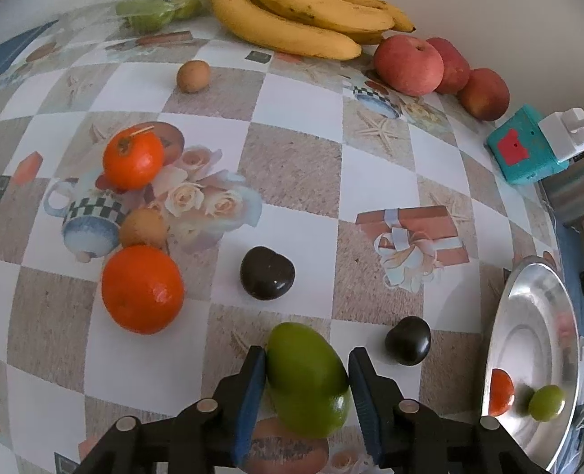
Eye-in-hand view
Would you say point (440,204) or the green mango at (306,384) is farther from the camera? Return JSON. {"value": "point (440,204)"}
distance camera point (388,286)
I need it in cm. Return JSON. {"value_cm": 16.4}
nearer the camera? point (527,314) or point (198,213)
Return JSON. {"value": "point (198,213)"}
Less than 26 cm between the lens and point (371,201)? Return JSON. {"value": true}
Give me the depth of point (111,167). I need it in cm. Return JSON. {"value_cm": 12.3}
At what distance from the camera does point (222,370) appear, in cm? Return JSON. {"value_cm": 12.4}
